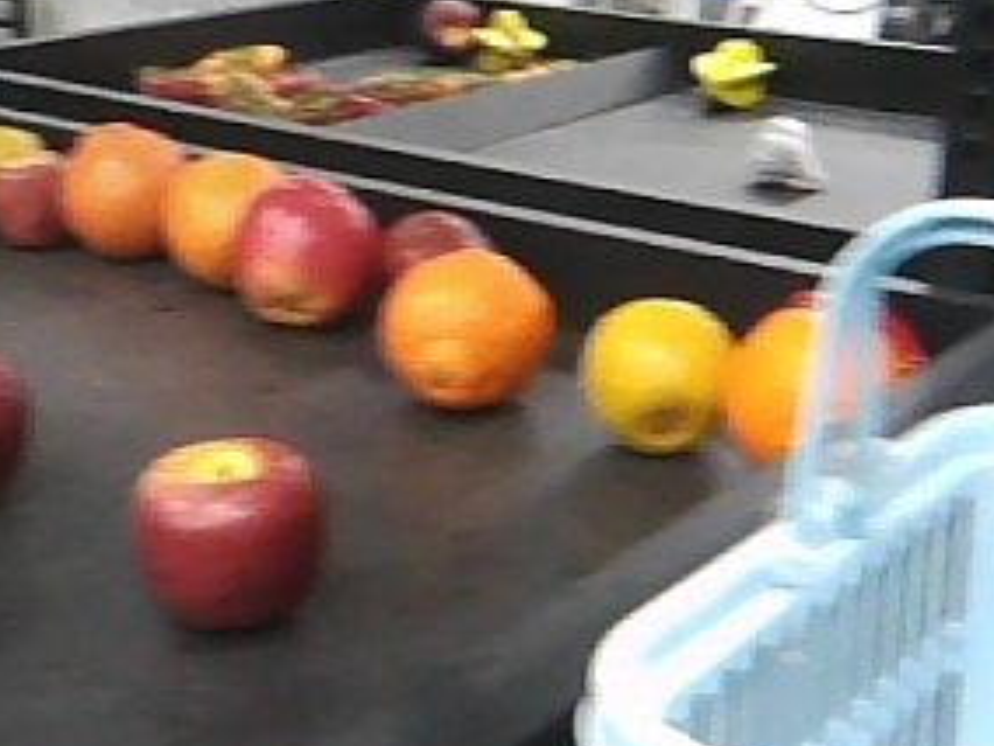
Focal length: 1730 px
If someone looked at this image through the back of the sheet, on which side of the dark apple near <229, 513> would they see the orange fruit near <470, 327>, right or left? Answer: left
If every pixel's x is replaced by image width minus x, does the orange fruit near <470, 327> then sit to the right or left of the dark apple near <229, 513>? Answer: left
